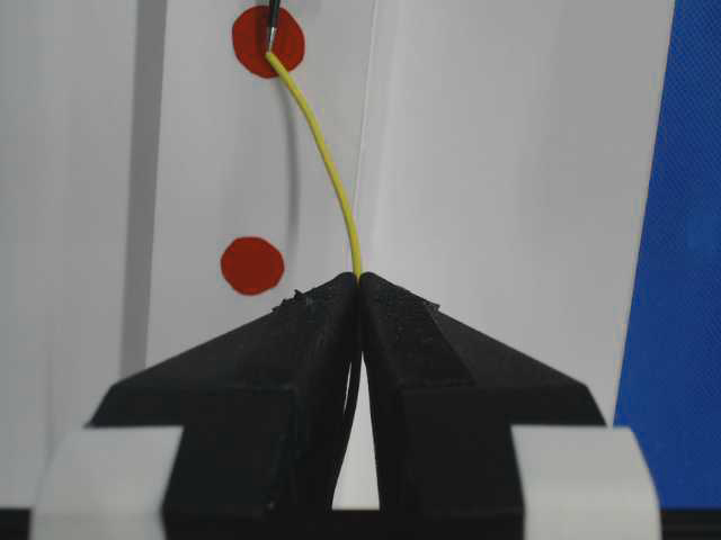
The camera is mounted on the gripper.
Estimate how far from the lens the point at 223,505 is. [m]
About 0.060 m
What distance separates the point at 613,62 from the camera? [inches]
About 7.5 in
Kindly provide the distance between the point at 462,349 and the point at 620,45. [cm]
About 13.0 cm
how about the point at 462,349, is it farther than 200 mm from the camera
No
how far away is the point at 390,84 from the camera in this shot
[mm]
About 194 mm
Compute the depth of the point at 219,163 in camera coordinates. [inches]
About 7.3 in
